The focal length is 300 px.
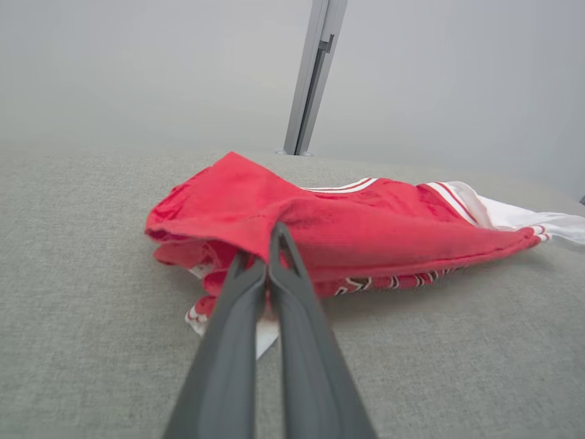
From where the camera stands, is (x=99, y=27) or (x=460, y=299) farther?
(x=99, y=27)

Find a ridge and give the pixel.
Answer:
(276, 214)

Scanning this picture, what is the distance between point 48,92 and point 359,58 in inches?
25.60

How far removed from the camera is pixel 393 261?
182 mm

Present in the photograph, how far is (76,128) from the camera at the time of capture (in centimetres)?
60.4

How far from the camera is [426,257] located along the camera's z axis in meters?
0.193

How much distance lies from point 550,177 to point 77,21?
126.9 cm

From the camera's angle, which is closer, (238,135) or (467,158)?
(238,135)

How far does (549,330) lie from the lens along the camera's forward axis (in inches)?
9.37

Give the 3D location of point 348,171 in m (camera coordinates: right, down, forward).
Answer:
(0.075, -0.065, 0.406)

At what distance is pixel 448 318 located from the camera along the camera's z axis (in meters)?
0.226

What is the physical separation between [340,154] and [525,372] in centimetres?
63.4

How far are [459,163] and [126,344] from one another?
90.8 centimetres

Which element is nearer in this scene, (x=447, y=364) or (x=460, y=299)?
(x=447, y=364)

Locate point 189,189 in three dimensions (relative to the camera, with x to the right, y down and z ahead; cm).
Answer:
(-8.1, -2.3, 23.0)

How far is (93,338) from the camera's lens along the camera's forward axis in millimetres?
161

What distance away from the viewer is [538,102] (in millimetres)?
767

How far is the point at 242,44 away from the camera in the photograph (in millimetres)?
574
